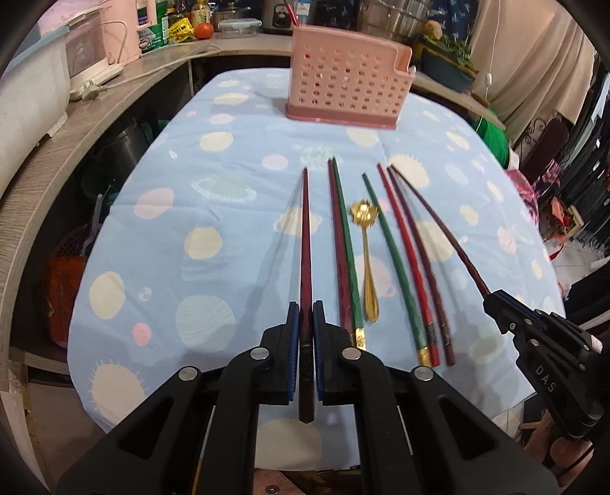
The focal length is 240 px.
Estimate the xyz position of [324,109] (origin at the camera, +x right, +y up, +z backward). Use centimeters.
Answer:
(2.8, 20.4, -30.4)

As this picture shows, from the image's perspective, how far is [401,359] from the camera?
0.537 ft

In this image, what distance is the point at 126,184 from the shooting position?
0.22m

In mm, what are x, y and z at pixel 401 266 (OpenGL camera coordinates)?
(89, -18, -205)

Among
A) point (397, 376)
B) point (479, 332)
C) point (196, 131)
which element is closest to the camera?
point (397, 376)

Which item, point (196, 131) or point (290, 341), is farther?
point (196, 131)

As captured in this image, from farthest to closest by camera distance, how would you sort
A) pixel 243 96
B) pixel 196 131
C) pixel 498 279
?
1. pixel 243 96
2. pixel 196 131
3. pixel 498 279

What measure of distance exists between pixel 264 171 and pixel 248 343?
0.591ft

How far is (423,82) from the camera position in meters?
0.53

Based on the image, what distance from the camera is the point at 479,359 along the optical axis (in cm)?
16.5

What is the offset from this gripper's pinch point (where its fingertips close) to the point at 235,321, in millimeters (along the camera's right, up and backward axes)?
(-53, -22, -35)

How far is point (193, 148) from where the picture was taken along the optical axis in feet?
0.85

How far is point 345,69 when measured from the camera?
25.0 centimetres

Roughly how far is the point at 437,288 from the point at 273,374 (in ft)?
0.64

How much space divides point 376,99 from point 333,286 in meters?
0.29

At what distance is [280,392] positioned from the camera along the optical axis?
0.196 feet

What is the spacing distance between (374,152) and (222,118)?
0.23m

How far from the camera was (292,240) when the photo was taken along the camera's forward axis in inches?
8.21

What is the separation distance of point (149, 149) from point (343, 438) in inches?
15.48

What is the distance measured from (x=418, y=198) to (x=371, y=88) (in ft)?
0.58

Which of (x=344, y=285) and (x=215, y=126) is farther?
(x=215, y=126)

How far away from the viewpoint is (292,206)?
22.9 cm

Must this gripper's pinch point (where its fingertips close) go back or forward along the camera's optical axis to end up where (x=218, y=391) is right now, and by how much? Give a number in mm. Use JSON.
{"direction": "back", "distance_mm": 73}

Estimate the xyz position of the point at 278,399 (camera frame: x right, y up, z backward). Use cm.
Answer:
(-0.8, -4.7, -6.1)

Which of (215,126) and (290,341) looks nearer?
(290,341)

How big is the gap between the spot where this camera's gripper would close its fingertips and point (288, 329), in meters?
0.04

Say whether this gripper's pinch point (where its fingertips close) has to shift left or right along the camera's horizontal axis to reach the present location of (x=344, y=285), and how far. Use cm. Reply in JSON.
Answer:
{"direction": "right", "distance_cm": 3.2}
